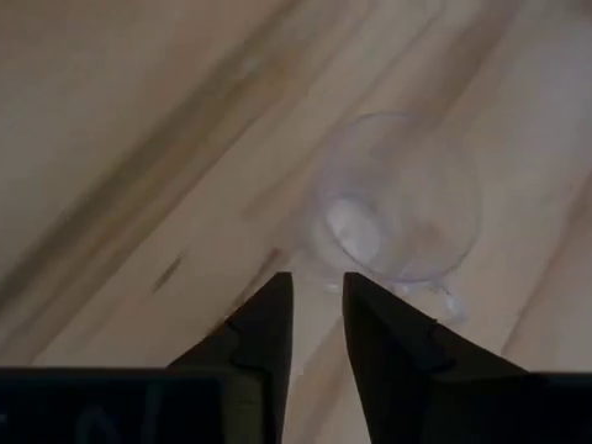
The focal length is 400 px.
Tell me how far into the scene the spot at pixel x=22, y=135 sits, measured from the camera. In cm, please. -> It's roughly 21.9 cm from the lens.
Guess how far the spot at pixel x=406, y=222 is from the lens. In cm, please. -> 25.4 cm or so.
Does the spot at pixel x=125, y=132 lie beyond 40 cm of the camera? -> nope
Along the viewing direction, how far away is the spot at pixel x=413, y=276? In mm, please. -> The camera is 246 mm from the spot at pixel x=413, y=276.
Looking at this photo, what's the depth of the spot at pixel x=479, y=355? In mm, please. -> It's about 63 mm away.
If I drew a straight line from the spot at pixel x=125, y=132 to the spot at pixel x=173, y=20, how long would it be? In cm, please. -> approx 8.4 cm
